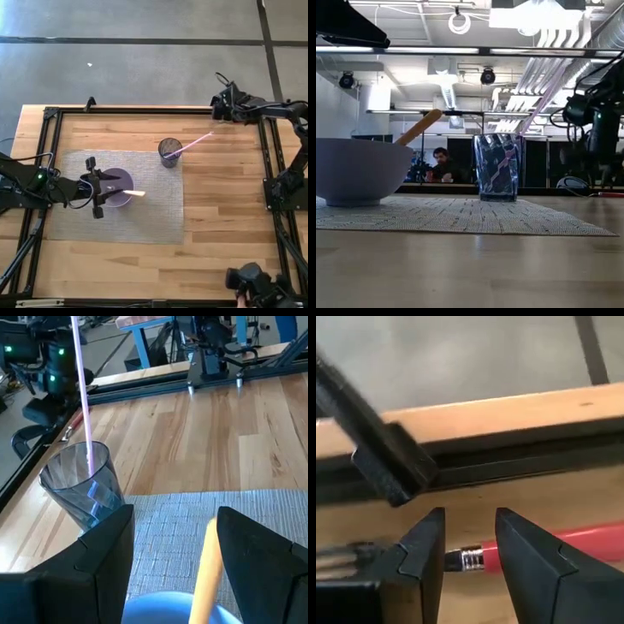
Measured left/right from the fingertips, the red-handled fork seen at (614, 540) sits 6.4 centimetres to the right.
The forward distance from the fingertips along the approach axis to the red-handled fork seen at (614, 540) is 0.8 centimetres.
